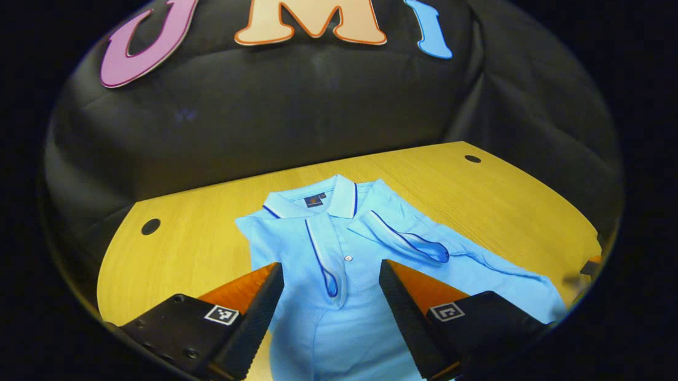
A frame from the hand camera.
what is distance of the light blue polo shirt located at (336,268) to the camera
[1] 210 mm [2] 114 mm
1
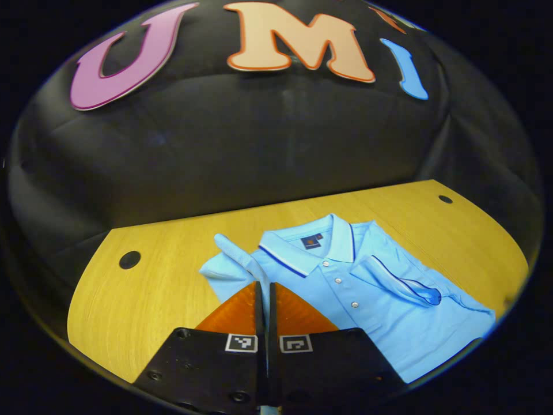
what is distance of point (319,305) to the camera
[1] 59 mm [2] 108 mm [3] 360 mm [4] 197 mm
4
